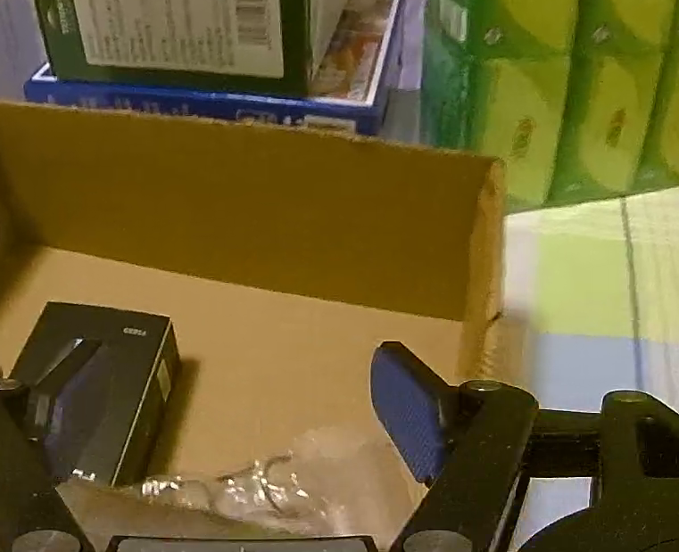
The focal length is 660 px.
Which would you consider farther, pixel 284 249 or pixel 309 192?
pixel 284 249

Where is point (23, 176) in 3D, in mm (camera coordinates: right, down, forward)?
(-210, -64, 408)

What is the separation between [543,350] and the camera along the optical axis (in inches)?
16.10

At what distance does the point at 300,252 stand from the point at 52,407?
320mm

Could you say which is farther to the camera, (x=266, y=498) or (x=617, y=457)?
(x=266, y=498)

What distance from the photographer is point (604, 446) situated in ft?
0.27

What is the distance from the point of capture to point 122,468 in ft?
0.99

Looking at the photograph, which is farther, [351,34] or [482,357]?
[351,34]

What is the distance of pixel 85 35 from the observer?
424 millimetres

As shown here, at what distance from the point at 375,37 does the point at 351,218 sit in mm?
204

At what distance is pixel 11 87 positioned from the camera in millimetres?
535

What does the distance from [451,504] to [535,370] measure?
1.140 feet

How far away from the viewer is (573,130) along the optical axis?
1.513 feet

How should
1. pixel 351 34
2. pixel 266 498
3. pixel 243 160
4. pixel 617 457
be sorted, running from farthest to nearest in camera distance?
1. pixel 351 34
2. pixel 243 160
3. pixel 266 498
4. pixel 617 457

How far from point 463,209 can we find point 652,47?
209 mm

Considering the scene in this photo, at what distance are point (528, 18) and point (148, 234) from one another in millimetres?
285

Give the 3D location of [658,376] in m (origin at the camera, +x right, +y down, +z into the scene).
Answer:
(0.206, 0.069, 0.392)

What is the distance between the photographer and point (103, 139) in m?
0.37

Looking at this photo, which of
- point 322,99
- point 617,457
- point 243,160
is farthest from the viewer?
point 322,99

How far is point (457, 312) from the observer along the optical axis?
1.368 feet

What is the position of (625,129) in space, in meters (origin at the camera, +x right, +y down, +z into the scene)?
(0.220, -0.104, 0.468)

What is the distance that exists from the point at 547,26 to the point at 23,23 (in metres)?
0.46

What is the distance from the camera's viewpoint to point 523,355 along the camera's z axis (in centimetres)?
40.7
